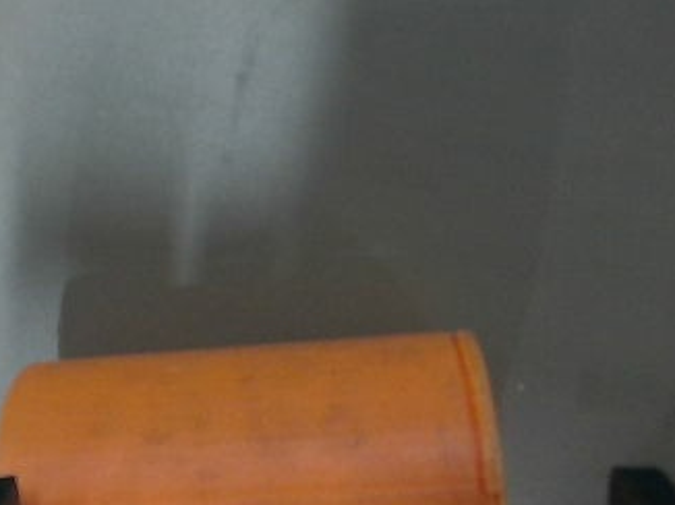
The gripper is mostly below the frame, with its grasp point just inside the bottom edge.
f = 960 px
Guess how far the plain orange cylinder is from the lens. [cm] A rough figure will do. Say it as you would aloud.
Fifteen centimetres.
